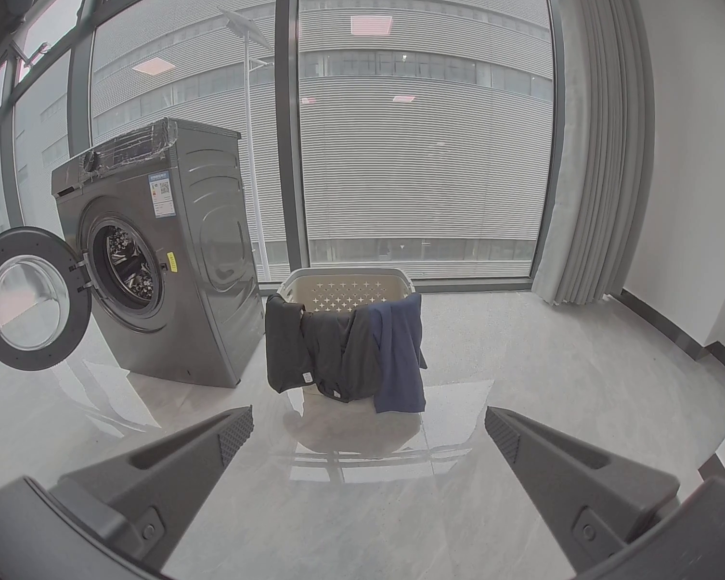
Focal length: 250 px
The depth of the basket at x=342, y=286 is thirty-four inches.
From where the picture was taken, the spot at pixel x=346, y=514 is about eighteen inches away.
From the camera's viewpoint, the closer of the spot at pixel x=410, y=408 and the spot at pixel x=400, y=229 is the spot at pixel x=410, y=408.
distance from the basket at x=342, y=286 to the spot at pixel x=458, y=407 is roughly twenty-two inches
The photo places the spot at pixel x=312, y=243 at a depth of fifty-four inches.
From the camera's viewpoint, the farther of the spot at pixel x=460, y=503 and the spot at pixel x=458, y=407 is the spot at pixel x=458, y=407.
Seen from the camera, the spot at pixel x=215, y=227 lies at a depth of twenty-six inches.
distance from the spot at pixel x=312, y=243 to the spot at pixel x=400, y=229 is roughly nineteen inches
